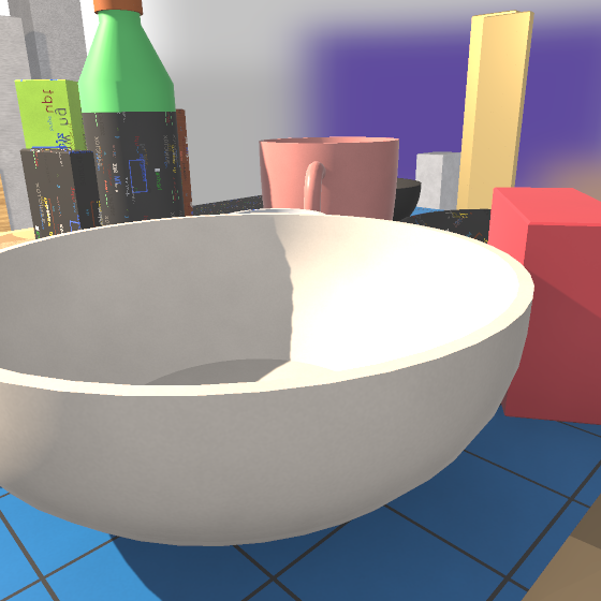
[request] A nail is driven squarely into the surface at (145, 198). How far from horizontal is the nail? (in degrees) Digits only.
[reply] 0
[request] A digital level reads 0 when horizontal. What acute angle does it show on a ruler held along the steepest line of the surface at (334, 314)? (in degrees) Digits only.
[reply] 49
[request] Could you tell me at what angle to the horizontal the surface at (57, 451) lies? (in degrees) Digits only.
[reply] 84
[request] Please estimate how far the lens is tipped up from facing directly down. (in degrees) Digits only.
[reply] 71
